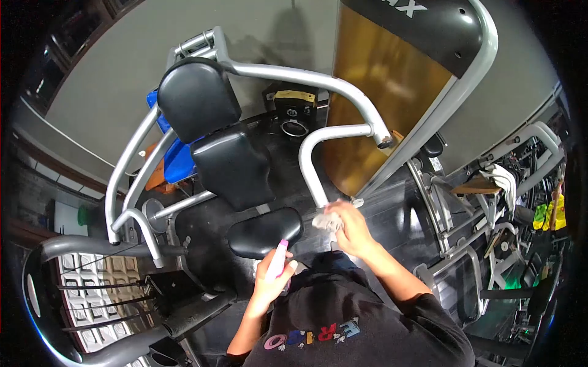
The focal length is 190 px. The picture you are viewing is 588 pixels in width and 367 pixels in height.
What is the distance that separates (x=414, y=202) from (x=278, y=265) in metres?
1.550

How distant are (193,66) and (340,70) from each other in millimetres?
573

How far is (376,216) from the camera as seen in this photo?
1.386 meters

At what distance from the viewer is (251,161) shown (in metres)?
0.736

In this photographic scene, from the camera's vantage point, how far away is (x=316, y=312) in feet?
0.928

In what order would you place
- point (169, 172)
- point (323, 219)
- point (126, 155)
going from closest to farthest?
point (323, 219) < point (126, 155) < point (169, 172)

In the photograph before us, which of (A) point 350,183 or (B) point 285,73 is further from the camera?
(A) point 350,183

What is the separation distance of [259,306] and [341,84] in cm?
60.5

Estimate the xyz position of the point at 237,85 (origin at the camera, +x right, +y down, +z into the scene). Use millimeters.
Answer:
(-395, -780, 1162)

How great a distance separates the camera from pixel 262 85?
1240 millimetres

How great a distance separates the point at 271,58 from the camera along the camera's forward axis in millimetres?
1074

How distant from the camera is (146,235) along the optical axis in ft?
1.375

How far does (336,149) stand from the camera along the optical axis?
3.367ft

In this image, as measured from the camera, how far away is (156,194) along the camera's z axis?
148.1cm

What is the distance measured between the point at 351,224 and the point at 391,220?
49.00 inches

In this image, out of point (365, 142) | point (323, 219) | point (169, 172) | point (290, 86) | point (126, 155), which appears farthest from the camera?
point (290, 86)

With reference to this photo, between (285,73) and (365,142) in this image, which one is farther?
(365,142)

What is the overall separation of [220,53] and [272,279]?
77.1 centimetres

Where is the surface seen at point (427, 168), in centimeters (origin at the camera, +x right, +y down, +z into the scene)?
(131.2, -23.4, 147.0)

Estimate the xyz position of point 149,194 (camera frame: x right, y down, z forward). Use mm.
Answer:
(-1316, 18, 1366)

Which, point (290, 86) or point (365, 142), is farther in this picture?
point (290, 86)

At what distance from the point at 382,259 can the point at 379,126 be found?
13.53 inches

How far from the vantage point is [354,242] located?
1.169 ft
